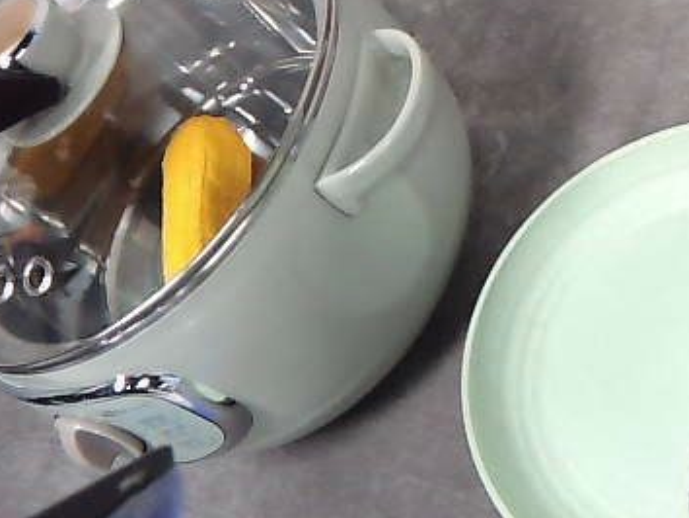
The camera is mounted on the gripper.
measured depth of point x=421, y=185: 37 cm.
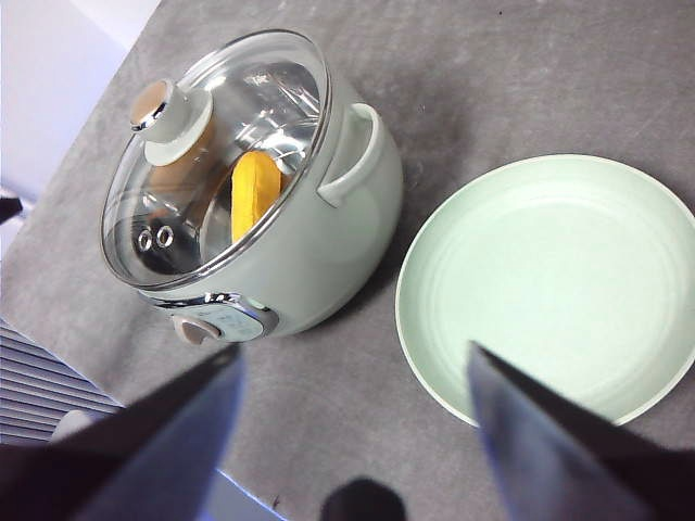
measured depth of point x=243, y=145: 48 cm.
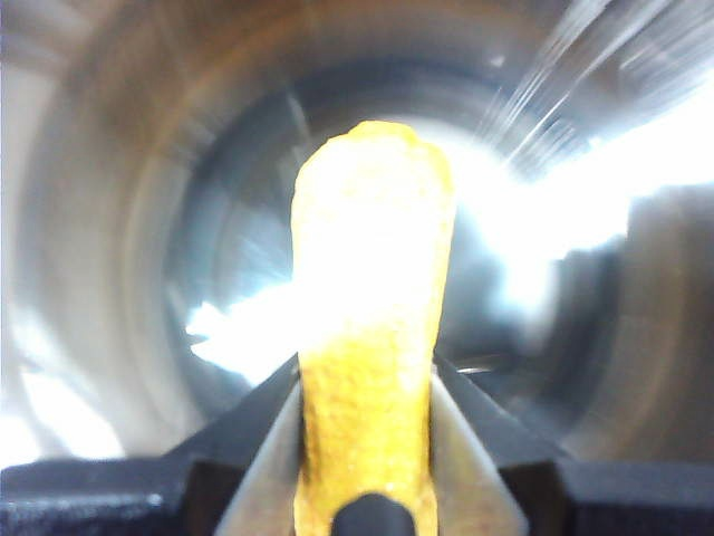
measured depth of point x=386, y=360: 10 cm.
